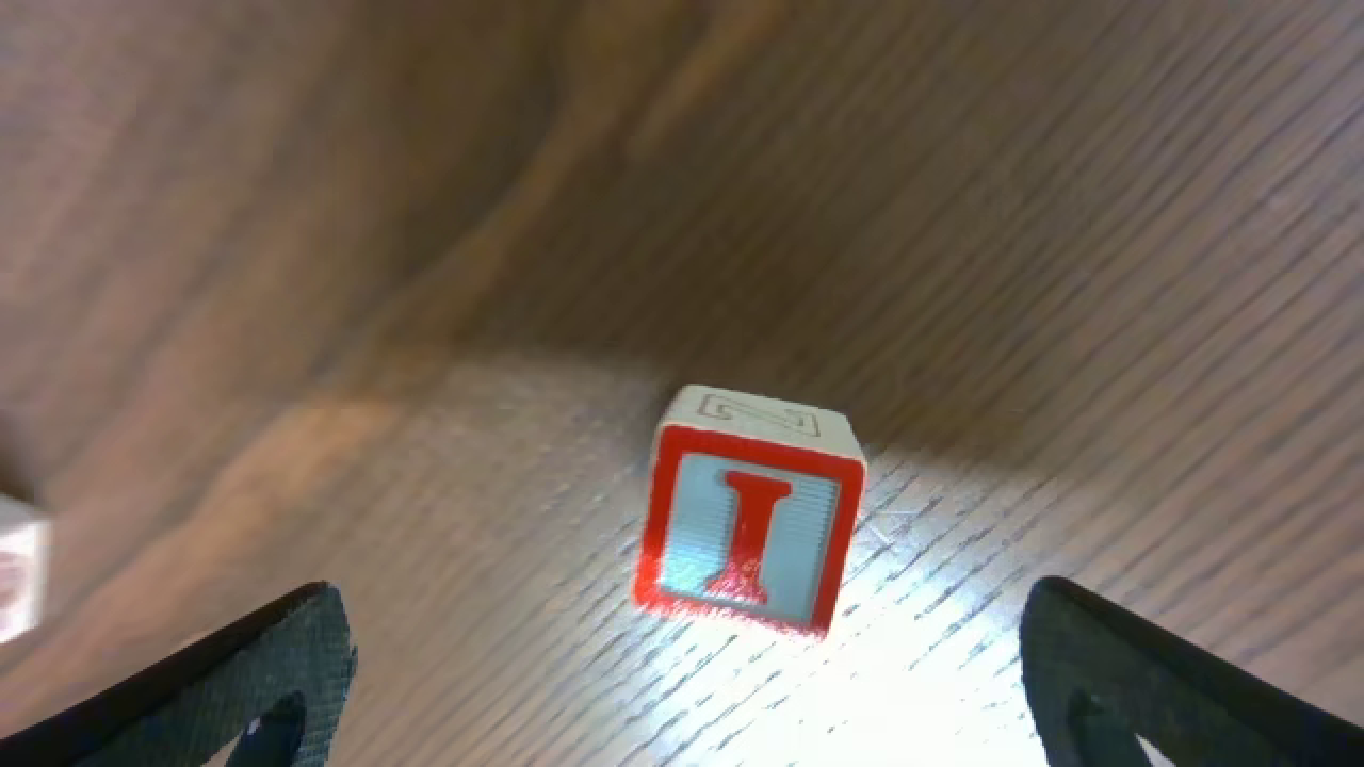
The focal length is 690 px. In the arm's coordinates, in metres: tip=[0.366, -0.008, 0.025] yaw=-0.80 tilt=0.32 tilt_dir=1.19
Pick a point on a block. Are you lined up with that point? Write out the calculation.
Block: at (759, 465)
Where the gripper would land: (680, 612)
Gap right in the picture ≈ 0.011 m
Gap up in the picture ≈ 0.023 m
Picture right, in the arm's axes = (cos(yaw), sin(yaw)) = (cos(-0.80), sin(-0.80)) = (0.697, -0.717)
Picture up, in the arm's axes = (-sin(yaw), cos(yaw)) = (0.717, 0.697)
Move = gap right × picture right + gap up × picture up = 0.011 × (0.697, -0.717) + 0.023 × (0.717, 0.697) = (0.024, 0.008) m
New position = tip + move = (0.366, -0.008) + (0.024, 0.008) = (0.390, 0.000) m
Distance to move = √(0.024² + 0.008²) = 0.025 m
Lined up (within 0.02 m)? 0.025 ≥ 0.02, so no
